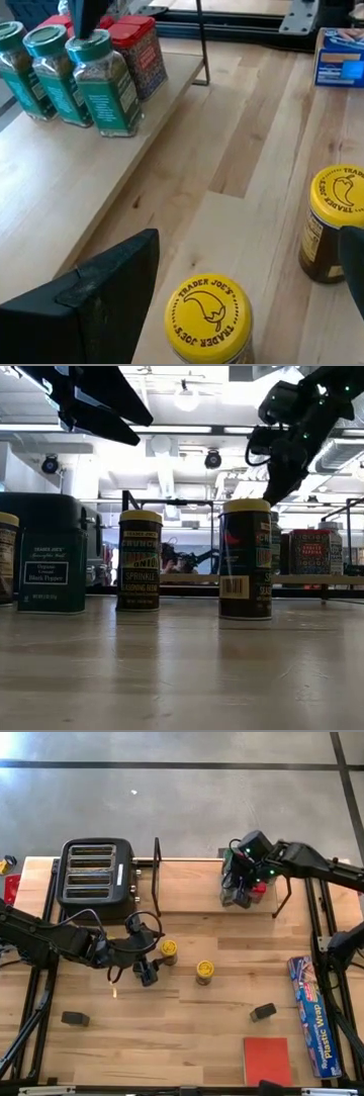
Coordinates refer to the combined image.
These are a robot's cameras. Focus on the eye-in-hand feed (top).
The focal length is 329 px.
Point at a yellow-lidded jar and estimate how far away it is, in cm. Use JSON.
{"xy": [208, 319], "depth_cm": 17.5}
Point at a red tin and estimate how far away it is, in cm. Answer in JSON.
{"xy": [138, 56], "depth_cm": 38.2}
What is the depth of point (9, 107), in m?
2.183
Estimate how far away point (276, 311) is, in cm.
28.1
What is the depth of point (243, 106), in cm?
47.0
